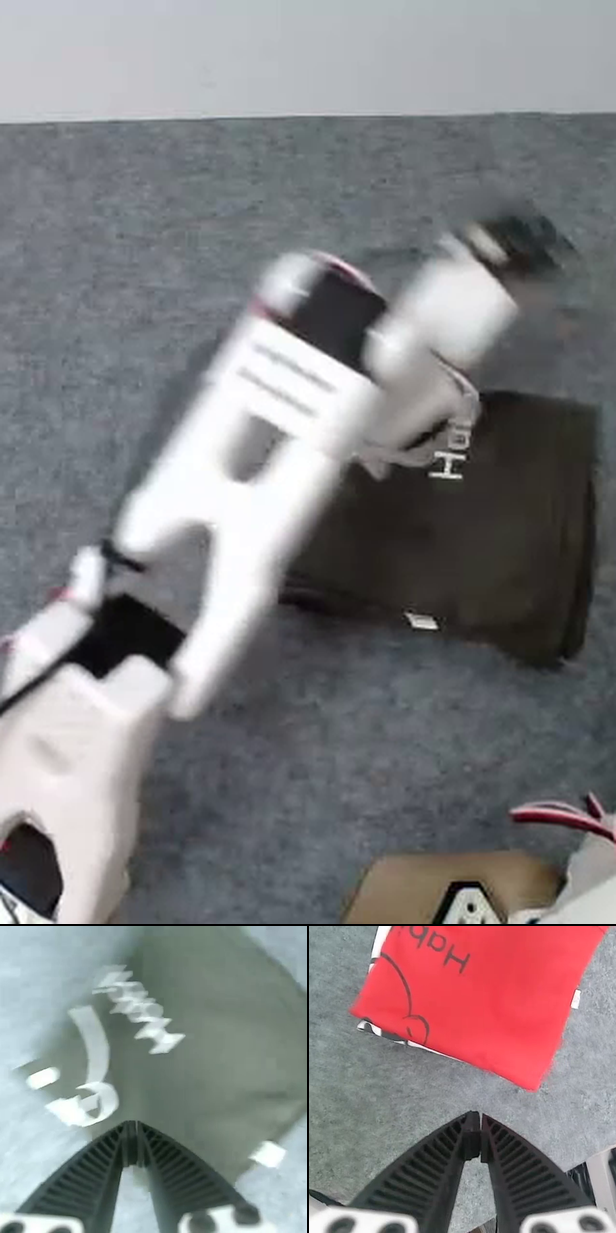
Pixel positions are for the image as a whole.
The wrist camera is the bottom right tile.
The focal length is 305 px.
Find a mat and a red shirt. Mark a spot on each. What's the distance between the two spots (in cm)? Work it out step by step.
Mat: at (359, 1098), depth: about 26.3 cm
Red shirt: at (488, 984), depth: about 23.3 cm
Gap in the image plane: about 14.2 cm
Depth gap = 26.3 - 23.3 = 3.0 cm
Distance = sqrt(gap in the image plane^2 + depth gap^2) = sqrt(14.2^2 + 3.0^2) = 14.5 cm
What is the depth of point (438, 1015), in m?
0.23
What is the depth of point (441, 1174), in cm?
9.6
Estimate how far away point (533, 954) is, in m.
0.24
